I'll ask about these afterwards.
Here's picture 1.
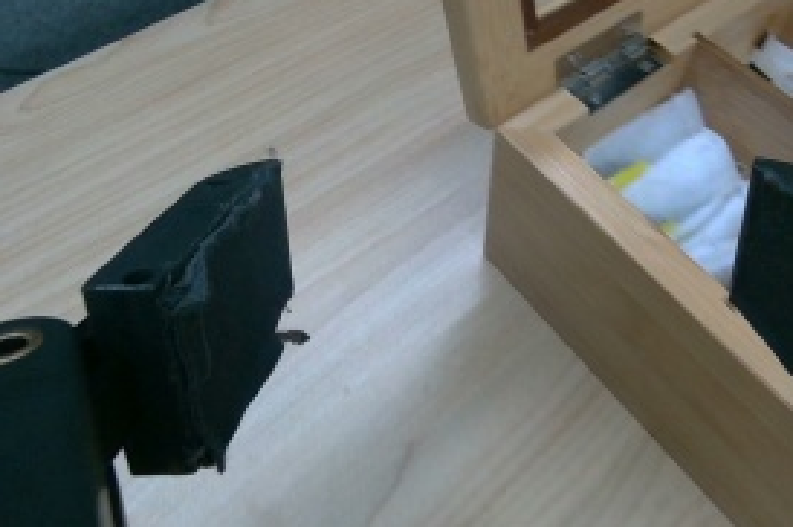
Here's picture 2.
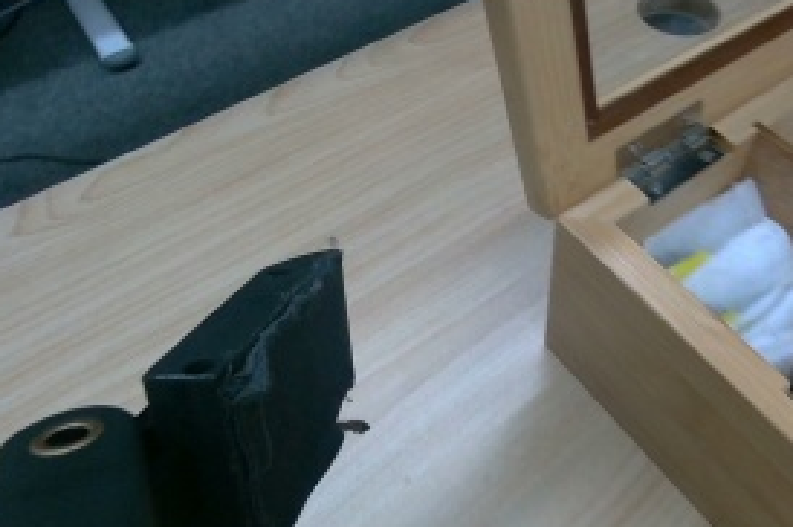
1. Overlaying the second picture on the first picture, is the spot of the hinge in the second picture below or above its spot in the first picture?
below
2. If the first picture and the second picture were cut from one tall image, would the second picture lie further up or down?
up
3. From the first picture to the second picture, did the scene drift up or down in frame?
down
